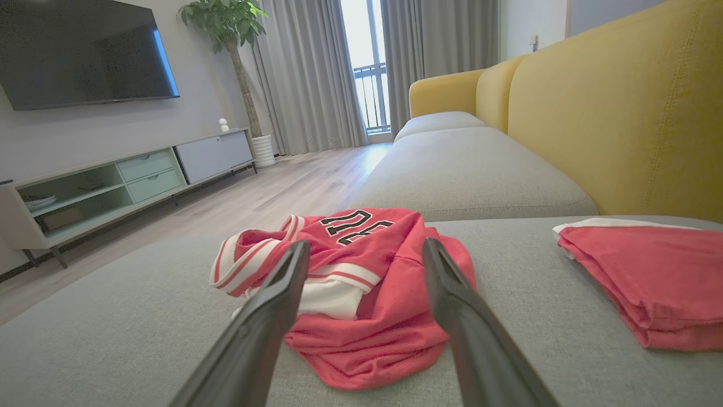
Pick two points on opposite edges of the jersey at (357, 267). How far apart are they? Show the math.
Real size ≈ 18.2 cm
Opposite edges: (290, 347), (407, 209)
Apparent size = √((407 − 290)² + (347 − 209)²) = 181 px
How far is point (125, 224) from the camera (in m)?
2.051
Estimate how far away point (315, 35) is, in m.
3.368
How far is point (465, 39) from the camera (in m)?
3.014
